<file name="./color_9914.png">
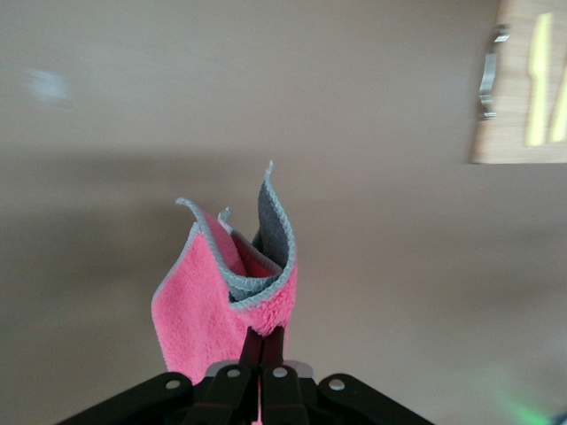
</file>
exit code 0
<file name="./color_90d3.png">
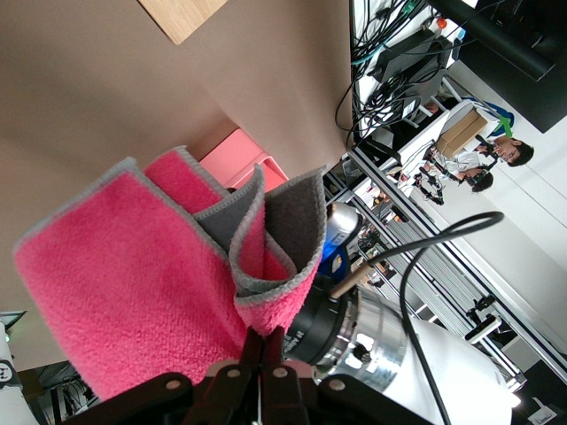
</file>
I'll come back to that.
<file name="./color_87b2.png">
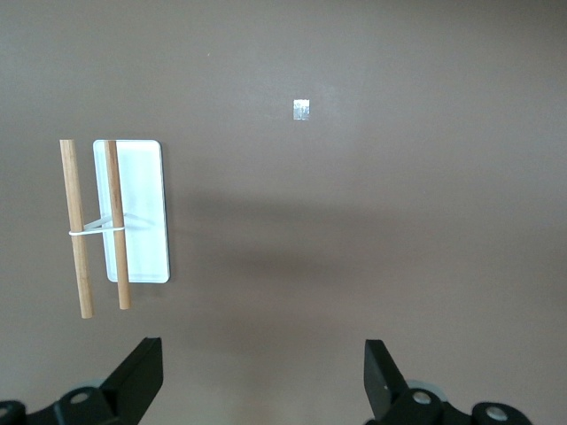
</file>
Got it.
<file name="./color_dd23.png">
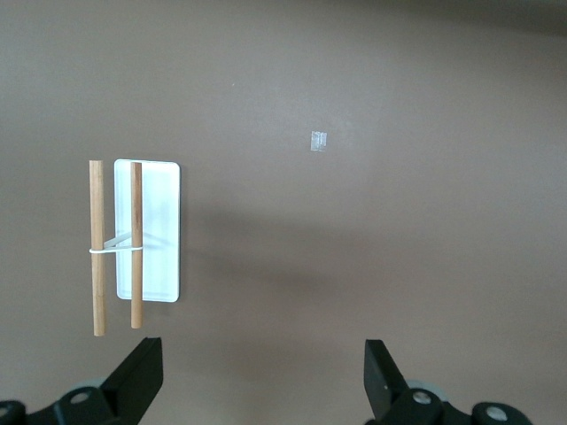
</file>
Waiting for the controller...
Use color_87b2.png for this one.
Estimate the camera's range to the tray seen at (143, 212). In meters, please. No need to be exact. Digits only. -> 0.57
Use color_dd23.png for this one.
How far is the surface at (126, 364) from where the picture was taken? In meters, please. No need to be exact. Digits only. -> 0.13
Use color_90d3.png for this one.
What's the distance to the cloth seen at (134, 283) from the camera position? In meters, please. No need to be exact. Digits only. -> 0.19
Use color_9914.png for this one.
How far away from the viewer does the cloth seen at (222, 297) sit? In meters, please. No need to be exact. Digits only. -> 0.18
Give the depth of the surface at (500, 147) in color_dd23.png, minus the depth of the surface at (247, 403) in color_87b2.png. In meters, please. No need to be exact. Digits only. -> -0.09
